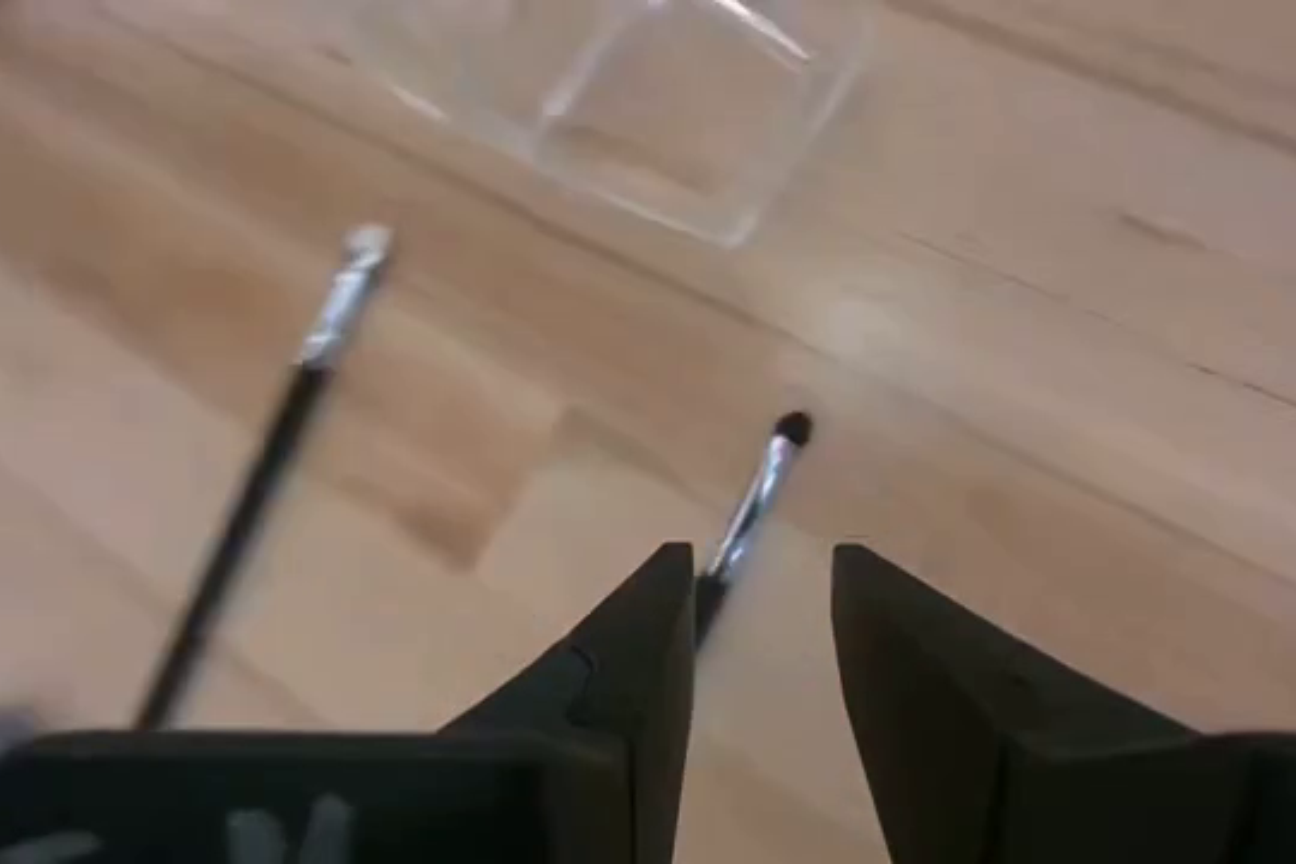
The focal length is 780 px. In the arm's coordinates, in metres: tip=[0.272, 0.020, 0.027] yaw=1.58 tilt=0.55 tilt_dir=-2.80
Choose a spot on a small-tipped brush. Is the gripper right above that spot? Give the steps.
Small-tipped brush: pixel (759, 490)
Going straight down, the gripper lands at: (788, 565)
Gap right in the image ≈ -0.006 m
Gap up in the image ≈ 0.015 m
Image right, in the arm's axes = (cos(yaw), sin(yaw)) = (cos(1.58), sin(1.58)) = (-0.009, 1.000)
Image up, in the arm's axes = (-sin(yaw), cos(yaw)) = (-1.000, -0.009)
Move = gap right × image right + gap up × image up = -0.006 × (-0.009, 1.000) + 0.015 × (-1.000, -0.009) = (-0.015, -0.006) m
New position = tip + move = (0.272, 0.020) + (-0.015, -0.006) = (0.257, 0.014) m
Length of the move = √((-0.015)² + (-0.006)²) = 0.016 m
Lined up (within 0.02 m)? 0.016 < 0.02, so yes
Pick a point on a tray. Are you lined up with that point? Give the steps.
Tray: pixel (651, 109)
Going straight down, the gripper lands at: (788, 565)
Gap right in the image ≈ -0.029 m
Gap up in the image ≈ 0.103 m
Image right, in the arm's axes = (cos(yaw), sin(yaw)) = (cos(1.58), sin(1.58)) = (-0.009, 1.000)
Image up, in the arm's axes = (-sin(yaw), cos(yaw)) = (-1.000, -0.009)
Move = gap right × image right + gap up × image up = -0.029 × (-0.009, 1.000) + 0.103 × (-1.000, -0.009) = (-0.103, -0.030) m
New position = tip + move = (0.272, 0.020) + (-0.103, -0.030) = (0.169, -0.010) m
Length of the move = √((-0.103)² + (-0.030)²) = 0.107 m
Lined up (within 0.02 m)? 0.107 ≥ 0.02, so no
